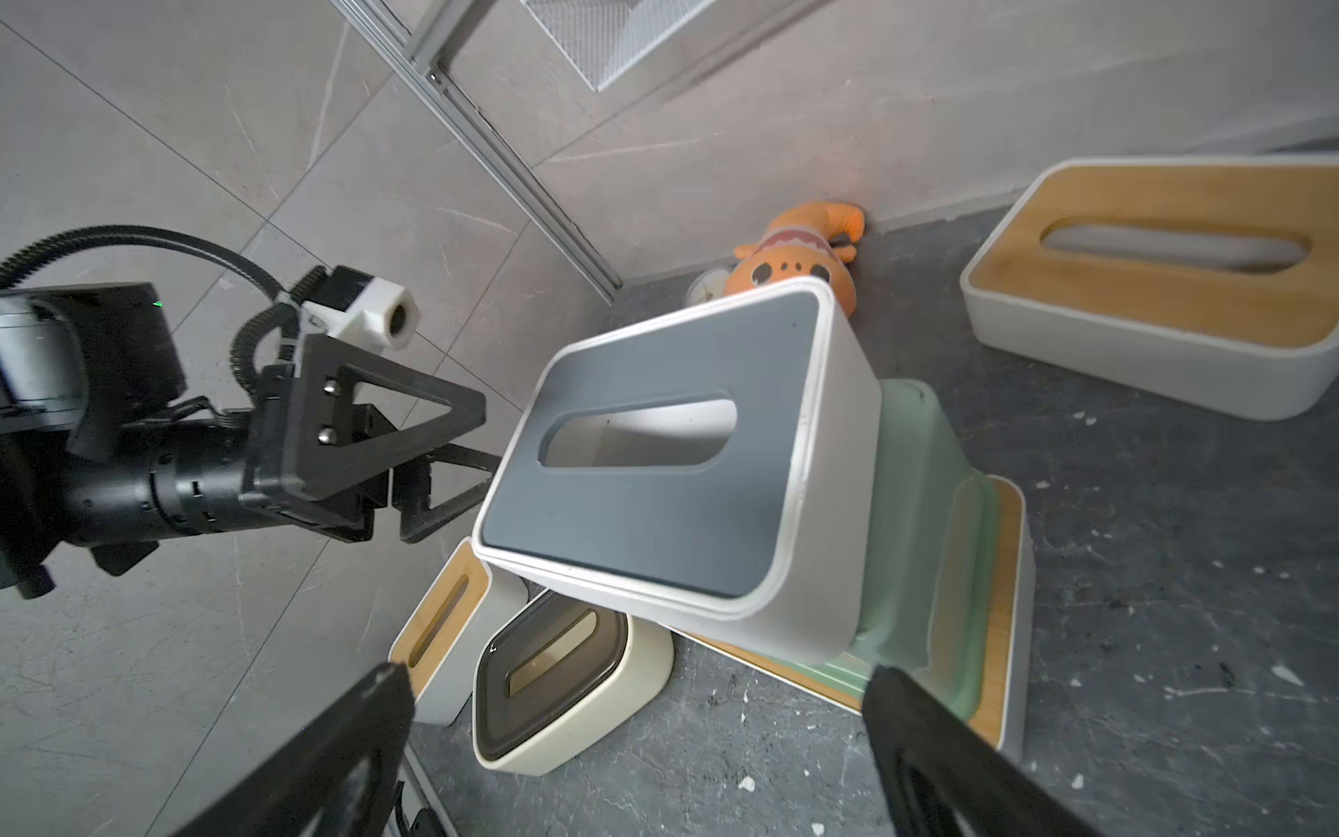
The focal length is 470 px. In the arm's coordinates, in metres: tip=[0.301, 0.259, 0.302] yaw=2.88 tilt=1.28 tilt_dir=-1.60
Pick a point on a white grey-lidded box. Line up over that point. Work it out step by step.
White grey-lidded box: pixel (676, 501)
Going straight down, the gripper lands at: (954, 814)
Error right in the image ≈ -0.016 m
Error up in the image ≈ 0.067 m
Image right, in the arm's axes = (cos(yaw), sin(yaw)) = (cos(2.88), sin(2.88)) = (-0.966, 0.259)
Image up, in the arm's axes = (-sin(yaw), cos(yaw)) = (-0.259, -0.966)
Move = error right · image right + error up · image up = -0.016 · (-0.966, 0.259) + 0.067 · (-0.259, -0.966) = (-0.002, -0.069) m
Goal = tip + move = (0.301, 0.259) + (-0.002, -0.069) = (0.299, 0.190) m
Length of the move = √((-0.002)² + (-0.069)²) = 0.069 m
Lined up before the move (within 0.02 m)? 0.069 ≥ 0.02, so no
